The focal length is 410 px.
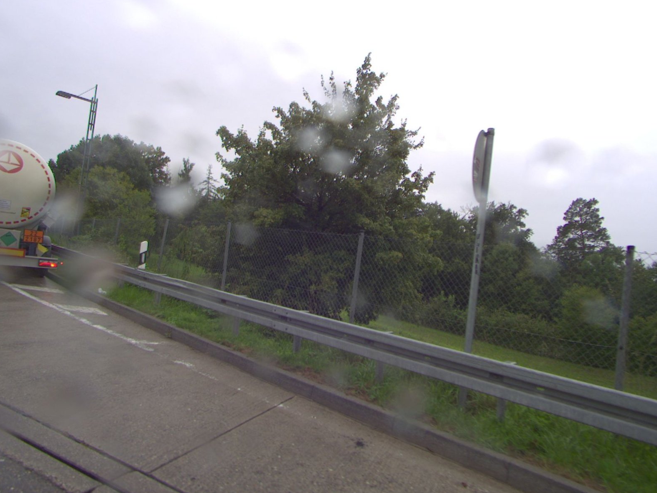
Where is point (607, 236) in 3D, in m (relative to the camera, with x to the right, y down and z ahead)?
(38.45, -1.33, 58.58)

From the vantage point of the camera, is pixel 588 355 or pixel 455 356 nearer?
pixel 455 356

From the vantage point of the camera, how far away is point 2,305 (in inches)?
274

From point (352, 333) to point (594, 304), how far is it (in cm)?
2014

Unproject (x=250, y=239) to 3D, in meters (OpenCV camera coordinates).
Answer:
(-2.58, -0.23, 13.54)

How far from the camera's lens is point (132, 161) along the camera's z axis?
135ft

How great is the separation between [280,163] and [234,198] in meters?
2.45

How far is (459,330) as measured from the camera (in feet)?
136

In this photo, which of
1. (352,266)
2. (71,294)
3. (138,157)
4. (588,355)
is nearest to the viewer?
(71,294)

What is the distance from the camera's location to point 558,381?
1133 inches

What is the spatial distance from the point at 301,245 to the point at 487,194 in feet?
37.9

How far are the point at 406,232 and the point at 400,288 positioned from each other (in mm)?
3173

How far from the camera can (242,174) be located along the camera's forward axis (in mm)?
13043

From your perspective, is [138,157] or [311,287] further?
[138,157]

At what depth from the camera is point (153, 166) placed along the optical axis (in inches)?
1982

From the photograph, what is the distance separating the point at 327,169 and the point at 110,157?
34.7 metres

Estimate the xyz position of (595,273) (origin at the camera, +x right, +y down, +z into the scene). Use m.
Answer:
(34.68, 3.41, 55.11)

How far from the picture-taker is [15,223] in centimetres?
958

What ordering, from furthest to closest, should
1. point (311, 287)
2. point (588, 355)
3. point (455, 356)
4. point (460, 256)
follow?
point (460, 256) > point (588, 355) > point (455, 356) > point (311, 287)

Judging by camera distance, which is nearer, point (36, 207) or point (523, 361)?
point (36, 207)

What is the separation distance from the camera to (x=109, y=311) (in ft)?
25.6

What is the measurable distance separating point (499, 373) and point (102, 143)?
41.5 metres

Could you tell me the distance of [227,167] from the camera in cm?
1286
